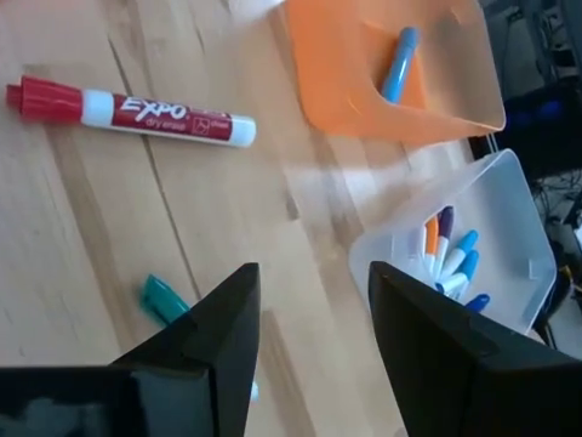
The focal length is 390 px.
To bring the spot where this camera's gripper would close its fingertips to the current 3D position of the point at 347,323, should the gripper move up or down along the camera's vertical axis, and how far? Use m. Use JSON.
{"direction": "down", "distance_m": 0.055}

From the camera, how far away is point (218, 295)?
0.086 meters

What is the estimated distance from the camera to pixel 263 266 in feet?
0.786

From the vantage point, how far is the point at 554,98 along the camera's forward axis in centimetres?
223.0

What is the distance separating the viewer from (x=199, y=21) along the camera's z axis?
0.241 metres

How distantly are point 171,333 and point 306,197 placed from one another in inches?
8.20

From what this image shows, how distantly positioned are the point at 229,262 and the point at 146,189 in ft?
0.200

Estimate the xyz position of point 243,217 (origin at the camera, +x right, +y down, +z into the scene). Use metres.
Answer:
(-0.029, 0.000, 0.236)

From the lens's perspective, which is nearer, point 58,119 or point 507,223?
point 58,119

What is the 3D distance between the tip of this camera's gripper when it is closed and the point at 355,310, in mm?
183

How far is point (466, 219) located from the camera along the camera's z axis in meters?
0.401

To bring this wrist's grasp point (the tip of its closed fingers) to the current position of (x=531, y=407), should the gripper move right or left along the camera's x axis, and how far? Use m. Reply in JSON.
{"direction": "right", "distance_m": 0.022}

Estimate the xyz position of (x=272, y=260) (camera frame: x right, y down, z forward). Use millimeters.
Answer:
(-12, 26, 244)

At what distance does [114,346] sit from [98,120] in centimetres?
10.4

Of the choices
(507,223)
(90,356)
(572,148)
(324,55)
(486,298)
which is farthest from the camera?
(572,148)

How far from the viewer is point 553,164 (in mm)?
2331

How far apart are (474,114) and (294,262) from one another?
24.2 cm

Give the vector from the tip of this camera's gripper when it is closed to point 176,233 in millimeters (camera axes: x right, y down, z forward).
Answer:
(-70, -10, 99)

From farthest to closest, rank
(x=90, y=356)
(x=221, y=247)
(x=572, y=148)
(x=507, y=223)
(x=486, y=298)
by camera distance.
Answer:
(x=572, y=148), (x=507, y=223), (x=486, y=298), (x=221, y=247), (x=90, y=356)

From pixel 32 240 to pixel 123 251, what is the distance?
0.038 meters

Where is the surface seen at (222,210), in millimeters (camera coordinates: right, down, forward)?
(-40, -5, 228)

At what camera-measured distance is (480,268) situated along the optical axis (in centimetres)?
40.2

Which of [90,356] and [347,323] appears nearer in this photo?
[90,356]

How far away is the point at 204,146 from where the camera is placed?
0.228 meters

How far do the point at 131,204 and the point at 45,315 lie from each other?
0.203 ft

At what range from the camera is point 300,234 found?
26.2cm
